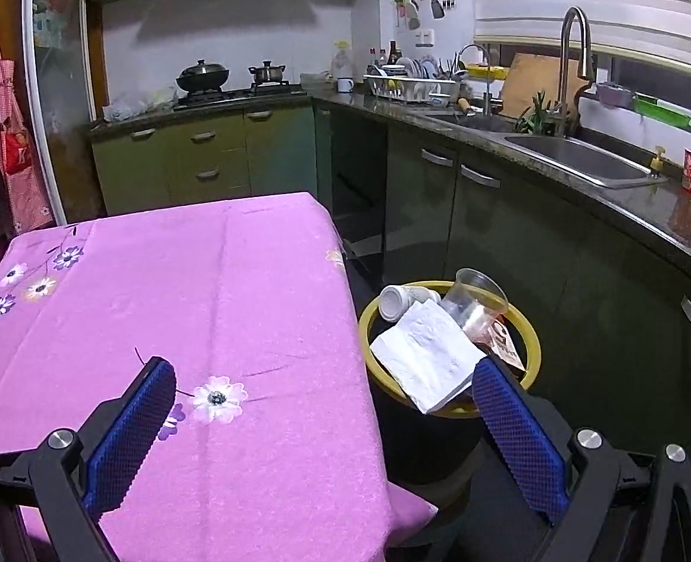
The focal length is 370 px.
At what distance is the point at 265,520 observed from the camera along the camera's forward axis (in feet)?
0.697

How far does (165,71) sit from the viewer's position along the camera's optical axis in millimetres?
1899

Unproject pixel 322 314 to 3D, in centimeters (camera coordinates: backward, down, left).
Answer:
(-40.6, 3.7, 2.6)

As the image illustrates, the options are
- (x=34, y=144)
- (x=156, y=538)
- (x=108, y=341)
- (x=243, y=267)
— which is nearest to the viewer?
(x=156, y=538)

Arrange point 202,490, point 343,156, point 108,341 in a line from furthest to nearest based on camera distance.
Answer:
point 343,156 → point 108,341 → point 202,490

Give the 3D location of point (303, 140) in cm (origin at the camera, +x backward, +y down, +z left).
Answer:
(-200.0, -80.6, 23.4)

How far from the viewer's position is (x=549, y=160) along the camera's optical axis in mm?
682

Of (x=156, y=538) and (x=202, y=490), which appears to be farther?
(x=202, y=490)

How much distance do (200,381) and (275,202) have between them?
0.388m

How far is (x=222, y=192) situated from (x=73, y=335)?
1784 millimetres

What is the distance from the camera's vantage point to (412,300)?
1.527 feet

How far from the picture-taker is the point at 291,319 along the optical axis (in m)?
0.399

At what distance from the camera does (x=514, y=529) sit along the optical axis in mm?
730

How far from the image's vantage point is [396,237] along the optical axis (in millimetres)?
1350

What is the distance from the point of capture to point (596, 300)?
0.567 meters

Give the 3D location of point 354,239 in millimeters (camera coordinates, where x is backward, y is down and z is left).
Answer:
(-1781, -203, -44)

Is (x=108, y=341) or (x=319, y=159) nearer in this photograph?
(x=108, y=341)

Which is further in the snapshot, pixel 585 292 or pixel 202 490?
pixel 585 292

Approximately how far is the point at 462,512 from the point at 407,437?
24.7 cm

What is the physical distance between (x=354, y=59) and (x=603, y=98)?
1847mm

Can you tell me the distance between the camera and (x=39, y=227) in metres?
1.149

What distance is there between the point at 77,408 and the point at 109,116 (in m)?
2.133

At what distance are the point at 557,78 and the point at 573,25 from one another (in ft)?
0.806
